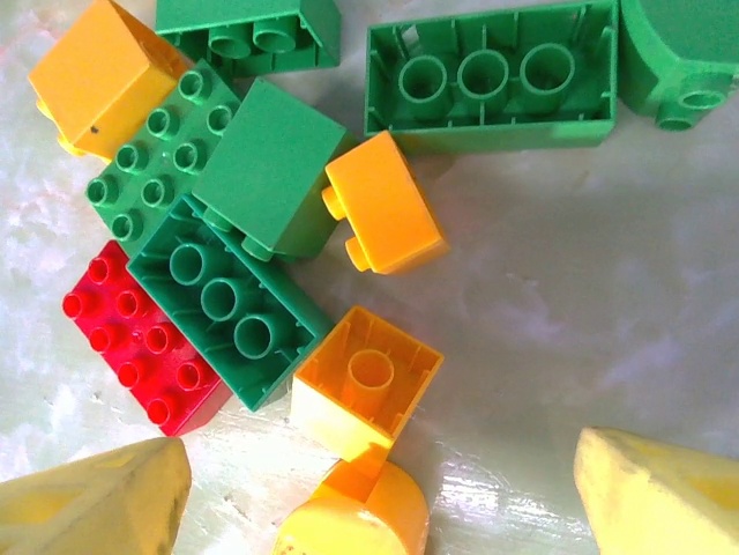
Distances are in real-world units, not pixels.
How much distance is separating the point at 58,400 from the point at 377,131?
0.167 meters

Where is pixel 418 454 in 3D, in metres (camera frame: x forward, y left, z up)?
(0.141, -0.014, -0.056)

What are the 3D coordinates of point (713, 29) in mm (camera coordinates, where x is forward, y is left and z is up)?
(96, -73, 53)

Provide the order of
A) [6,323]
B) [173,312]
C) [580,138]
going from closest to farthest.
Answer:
[580,138], [173,312], [6,323]

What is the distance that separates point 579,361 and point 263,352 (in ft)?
0.303

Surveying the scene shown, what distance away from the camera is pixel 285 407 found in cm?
15.4

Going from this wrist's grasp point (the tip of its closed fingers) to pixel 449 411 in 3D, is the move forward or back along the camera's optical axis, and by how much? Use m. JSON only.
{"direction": "forward", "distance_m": 0.046}

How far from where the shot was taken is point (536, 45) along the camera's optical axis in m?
0.121

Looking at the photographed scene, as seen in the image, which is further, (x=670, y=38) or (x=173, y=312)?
(x=173, y=312)

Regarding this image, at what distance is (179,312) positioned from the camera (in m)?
0.140

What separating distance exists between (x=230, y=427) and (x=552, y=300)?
11.7cm

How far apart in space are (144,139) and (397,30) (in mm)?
88

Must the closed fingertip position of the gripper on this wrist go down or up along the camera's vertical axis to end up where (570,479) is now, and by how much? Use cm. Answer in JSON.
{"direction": "down", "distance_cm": 2.2}

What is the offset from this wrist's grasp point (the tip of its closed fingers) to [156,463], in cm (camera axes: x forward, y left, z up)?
(-1.1, 4.2, 0.3)

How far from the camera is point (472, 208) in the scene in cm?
13.9

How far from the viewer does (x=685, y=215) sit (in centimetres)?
12.3

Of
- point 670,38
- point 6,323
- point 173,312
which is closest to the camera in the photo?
point 670,38

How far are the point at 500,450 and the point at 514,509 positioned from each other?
0.018 m

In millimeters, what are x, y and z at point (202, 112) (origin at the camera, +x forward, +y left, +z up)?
(142, 54, 53)

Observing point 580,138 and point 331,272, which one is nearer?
point 580,138

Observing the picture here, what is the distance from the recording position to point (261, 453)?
0.512 feet

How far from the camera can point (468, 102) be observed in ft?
0.397

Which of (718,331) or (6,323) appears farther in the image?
(6,323)

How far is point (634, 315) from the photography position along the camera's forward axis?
12.6 cm

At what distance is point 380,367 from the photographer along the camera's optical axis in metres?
0.130

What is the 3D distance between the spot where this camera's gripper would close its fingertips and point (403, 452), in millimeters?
54

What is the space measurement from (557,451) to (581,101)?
98 mm
